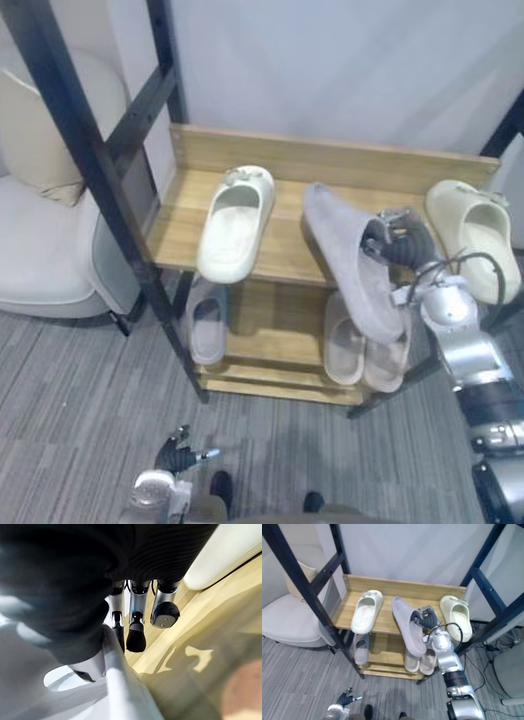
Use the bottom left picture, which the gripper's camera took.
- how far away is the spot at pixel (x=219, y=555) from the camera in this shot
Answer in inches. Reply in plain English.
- Along the camera's viewing axis, the spot at pixel (x=219, y=555) is 5.4 inches out.
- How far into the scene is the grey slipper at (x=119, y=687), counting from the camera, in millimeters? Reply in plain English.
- The grey slipper at (x=119, y=687) appears at a camera distance of 57 millimeters.
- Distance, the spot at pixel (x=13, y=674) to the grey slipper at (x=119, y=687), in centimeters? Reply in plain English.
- The spot at pixel (x=13, y=674) and the grey slipper at (x=119, y=687) sit about 7.8 centimeters from each other.
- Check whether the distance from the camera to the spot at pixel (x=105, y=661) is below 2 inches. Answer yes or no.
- No
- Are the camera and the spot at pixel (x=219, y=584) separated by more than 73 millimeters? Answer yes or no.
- Yes
